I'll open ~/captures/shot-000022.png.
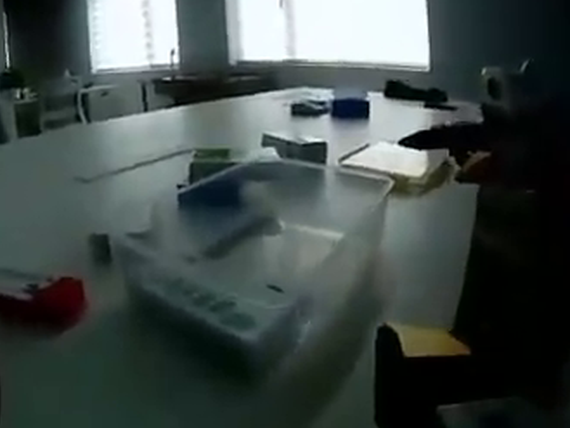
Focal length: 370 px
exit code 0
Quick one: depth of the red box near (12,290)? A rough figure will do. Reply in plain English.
Around 24 cm.
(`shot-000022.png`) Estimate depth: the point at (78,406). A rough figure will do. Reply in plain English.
The point at (78,406) sits about 18 cm away.
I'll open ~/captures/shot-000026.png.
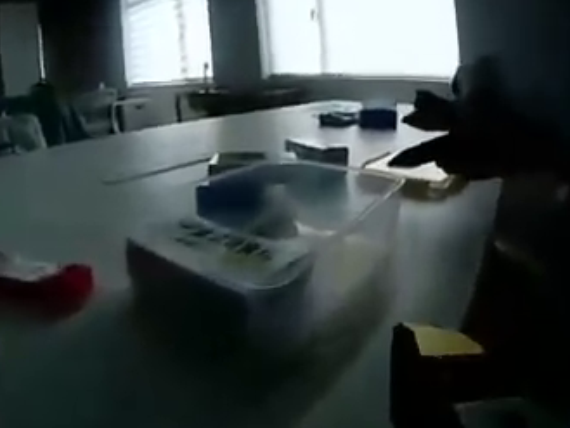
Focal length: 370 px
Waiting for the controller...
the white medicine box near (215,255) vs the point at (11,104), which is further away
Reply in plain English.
Probably the point at (11,104).
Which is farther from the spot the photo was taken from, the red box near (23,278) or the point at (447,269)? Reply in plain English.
The point at (447,269) is deeper.
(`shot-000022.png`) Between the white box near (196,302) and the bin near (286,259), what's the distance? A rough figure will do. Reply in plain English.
That's roughly 14 cm.
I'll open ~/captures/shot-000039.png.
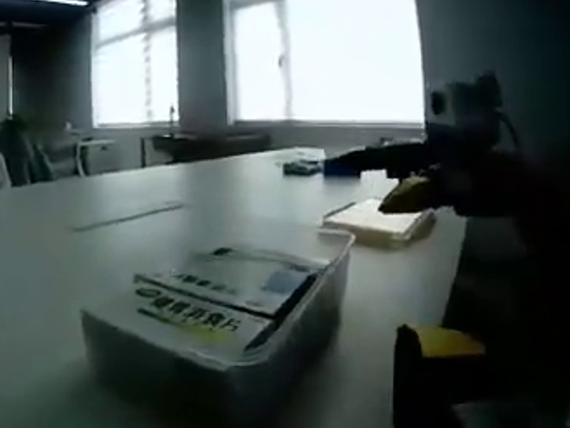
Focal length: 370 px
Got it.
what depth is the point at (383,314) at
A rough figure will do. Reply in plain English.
Roughly 36 cm from the viewpoint.
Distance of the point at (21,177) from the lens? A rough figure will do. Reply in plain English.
About 131 cm from the camera.
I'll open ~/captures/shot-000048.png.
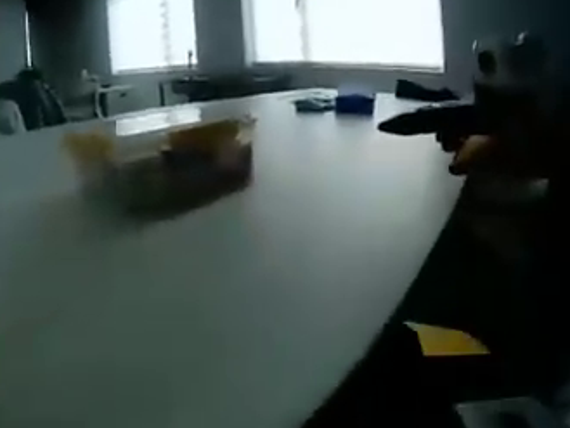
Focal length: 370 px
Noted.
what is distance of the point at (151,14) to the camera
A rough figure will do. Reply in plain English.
378 cm, roughly.
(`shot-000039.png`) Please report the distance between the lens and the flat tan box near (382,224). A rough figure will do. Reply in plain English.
Roughly 62 cm.
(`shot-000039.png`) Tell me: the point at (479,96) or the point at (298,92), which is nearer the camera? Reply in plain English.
The point at (479,96) sits closer.
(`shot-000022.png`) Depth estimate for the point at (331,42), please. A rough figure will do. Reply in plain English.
Around 258 cm.
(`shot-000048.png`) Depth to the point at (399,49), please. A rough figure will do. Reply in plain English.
The depth is 256 cm.
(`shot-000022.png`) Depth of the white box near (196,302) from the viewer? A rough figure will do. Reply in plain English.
Roughly 24 cm from the viewpoint.
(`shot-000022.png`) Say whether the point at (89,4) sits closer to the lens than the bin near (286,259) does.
no
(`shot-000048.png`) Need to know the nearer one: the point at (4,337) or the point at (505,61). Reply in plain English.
The point at (4,337), it seems.
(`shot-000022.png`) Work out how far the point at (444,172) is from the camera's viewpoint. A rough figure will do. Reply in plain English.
It's about 63 cm away.
